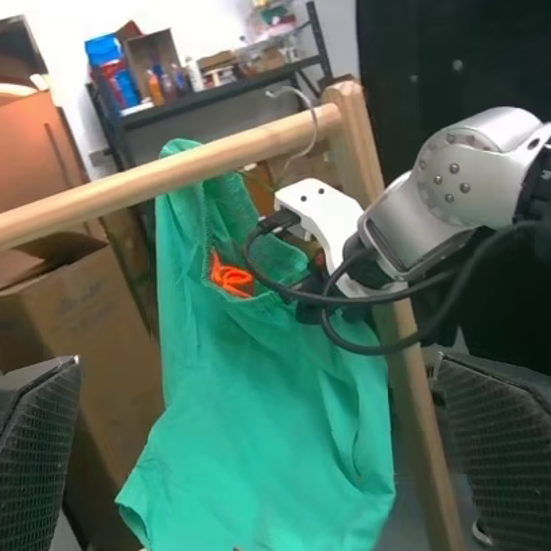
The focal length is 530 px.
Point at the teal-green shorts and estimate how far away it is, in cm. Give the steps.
Position in the image: (257, 499)
Edge pixels: (164, 400), (391, 430)
Span in the image = √((391 - 164)² + (430 - 400)²) = 229 px
Actual span ≈ 20.1 cm
Distance from the camera = focal length × actual span / span in the image = 530 × 20.1 / 229 = 46.5 cm
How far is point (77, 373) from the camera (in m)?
0.10
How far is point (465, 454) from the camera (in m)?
0.10
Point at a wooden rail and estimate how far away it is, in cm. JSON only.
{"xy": [54, 216], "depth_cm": 38.8}
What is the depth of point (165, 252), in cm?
47.0
